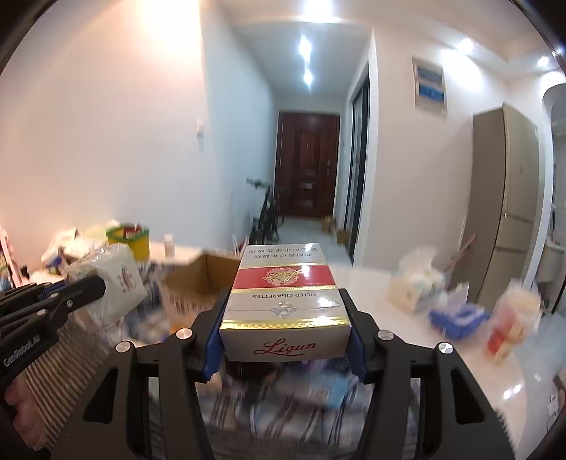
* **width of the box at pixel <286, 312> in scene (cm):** 5.5
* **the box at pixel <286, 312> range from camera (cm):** 9.3
